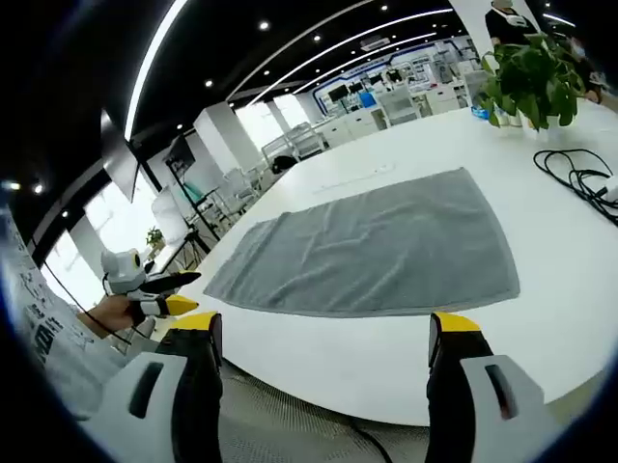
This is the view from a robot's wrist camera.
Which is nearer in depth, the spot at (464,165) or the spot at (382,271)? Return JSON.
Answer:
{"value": "spot at (382,271)"}
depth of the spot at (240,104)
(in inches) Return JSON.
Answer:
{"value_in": 197.4}
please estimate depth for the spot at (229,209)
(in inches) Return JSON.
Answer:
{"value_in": 128.3}
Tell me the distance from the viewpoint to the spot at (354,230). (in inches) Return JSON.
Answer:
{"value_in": 16.2}
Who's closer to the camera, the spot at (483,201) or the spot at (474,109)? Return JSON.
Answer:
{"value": "spot at (483,201)"}
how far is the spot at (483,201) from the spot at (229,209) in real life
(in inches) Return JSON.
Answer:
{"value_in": 138.1}
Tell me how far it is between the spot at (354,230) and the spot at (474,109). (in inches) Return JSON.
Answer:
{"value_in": 30.8}
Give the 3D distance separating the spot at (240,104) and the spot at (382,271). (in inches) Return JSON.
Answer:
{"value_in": 253.8}
